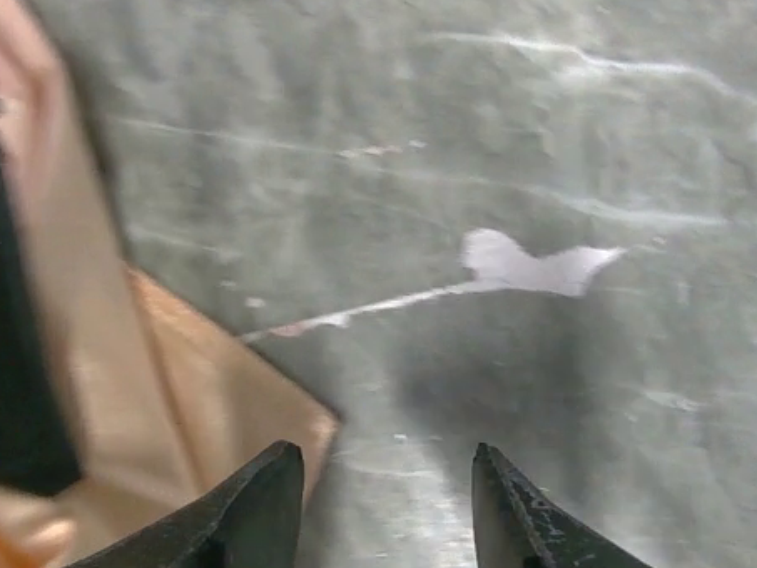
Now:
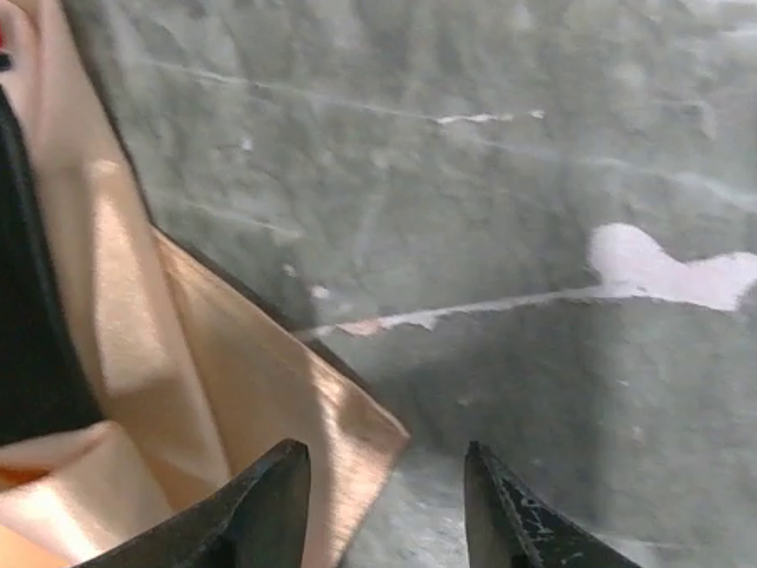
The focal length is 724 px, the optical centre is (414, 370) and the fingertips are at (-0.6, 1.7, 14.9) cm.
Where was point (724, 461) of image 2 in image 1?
[584, 426]
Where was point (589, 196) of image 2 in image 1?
[461, 208]
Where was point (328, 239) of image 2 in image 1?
[259, 257]
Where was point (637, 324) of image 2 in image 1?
[506, 312]
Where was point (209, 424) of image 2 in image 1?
[165, 421]
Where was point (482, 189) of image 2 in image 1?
[378, 208]
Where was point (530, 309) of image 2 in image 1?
[421, 305]
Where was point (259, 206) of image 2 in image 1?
[204, 233]
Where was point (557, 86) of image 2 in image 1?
[431, 121]
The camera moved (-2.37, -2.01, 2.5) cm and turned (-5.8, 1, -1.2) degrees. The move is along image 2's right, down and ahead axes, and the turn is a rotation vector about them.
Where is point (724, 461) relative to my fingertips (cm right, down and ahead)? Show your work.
Same point in image 1: (584, 426)
Lens distortion: small
Without the rotation = (584, 426) rotated by (5.8, -1, 1.2) degrees = (570, 356)
Parallax in x = 570 − 724 = -154 px
Pixels from centre = 570 − 414 = 156 px
Depth = (focal length × move right − pixels from centre × move ahead) / parallax = (724 × (-2.37) − 156 × 2.5) / (-154) = (-1715.88 − 390) / (-154) = -2105.88 / (-154) = 13.7 cm
Right of the camera = (x − centre x) × depth / focal length = (724 − 414) × 13.7 / 724 = 5.9 cm
Down from the camera = (y − centre y) × depth / focal length = (461 − 370) × 13.7 / 724 = 1.7 cm
From the fingertips = (right, down, depth) − fingertips = (5.9, 1.7, 13.7) − (-0.6, 1.7, 14.9) = (6.5, 0.0, -1.2) cm
Between the fingers? no
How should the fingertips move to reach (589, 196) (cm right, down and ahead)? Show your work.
Same point in image 1: (461, 208)
Lens distortion: small
Without the rotation = (461, 208) rotated by (5.8, -1, 1.2) degrees = (454, 130)
Parallax in x = 454 − 589 = -135 px
Pixels from centre = 454 − 414 = 40 px
Depth = (focal length × move right − pixels from centre × move ahead) / parallax = (724 × (-2.37) − 40 × 2.5) / (-135) = (-1715.88 − 100) / (-135) = -1815.88 / (-135) = 13.5 cm
Right of the camera = (x − centre x) × depth / focal length = (589 − 414) × 13.5 / 724 = 3.3 cm
Down from the camera = (y − centre y) × depth / focal length = (196 − 370) × 13.5 / 724 = -3.2 cm
From the fingertips = (right, down, depth) − fingertips = (3.3, -3.2, 13.5) − (-0.6, 1.7, 14.9) = (3.9, -4.9, -1.4) cm
Between the fingers? no
